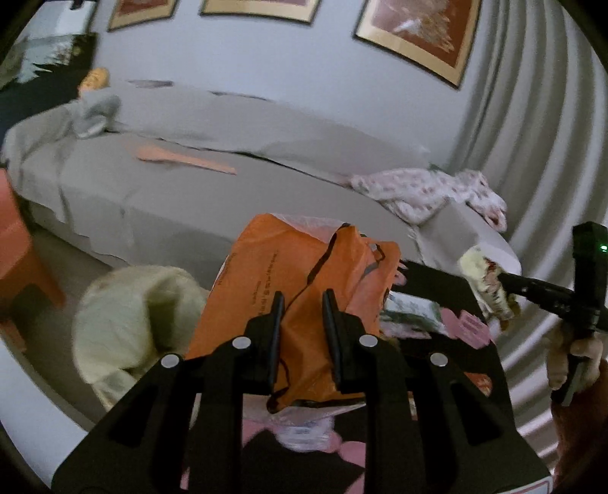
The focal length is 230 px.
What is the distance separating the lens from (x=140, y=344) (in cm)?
21.4

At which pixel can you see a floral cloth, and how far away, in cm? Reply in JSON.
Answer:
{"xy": [425, 189], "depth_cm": 85.0}

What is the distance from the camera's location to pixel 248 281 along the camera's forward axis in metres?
0.128

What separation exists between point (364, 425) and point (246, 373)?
0.866ft

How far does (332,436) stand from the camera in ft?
0.677

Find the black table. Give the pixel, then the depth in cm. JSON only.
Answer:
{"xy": [467, 364], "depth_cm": 31.7}

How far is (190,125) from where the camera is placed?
38.31 inches

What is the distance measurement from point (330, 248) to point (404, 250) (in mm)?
656

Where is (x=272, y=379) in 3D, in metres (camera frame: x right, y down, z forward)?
(-0.009, 0.044, 0.066)

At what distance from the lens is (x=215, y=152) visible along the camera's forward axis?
953 millimetres

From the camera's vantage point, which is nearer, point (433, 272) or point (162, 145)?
point (433, 272)

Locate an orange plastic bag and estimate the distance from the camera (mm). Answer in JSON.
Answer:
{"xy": [304, 273], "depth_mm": 127}

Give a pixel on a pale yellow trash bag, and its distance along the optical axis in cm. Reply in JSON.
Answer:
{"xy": [129, 318], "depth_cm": 21.4}

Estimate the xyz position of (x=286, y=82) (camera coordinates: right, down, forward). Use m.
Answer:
(-0.084, -0.864, 1.046)

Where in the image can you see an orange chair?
[19, 258]

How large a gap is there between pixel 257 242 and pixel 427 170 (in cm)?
108.0

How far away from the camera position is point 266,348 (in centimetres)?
7.8

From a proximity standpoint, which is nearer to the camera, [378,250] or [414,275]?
[378,250]

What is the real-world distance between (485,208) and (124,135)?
1.778m

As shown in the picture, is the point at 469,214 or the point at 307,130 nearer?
the point at 469,214

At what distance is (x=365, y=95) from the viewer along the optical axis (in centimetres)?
105.4

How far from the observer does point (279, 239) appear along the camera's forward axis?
147mm

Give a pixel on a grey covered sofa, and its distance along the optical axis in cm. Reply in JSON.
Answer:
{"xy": [227, 181], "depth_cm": 75.2}
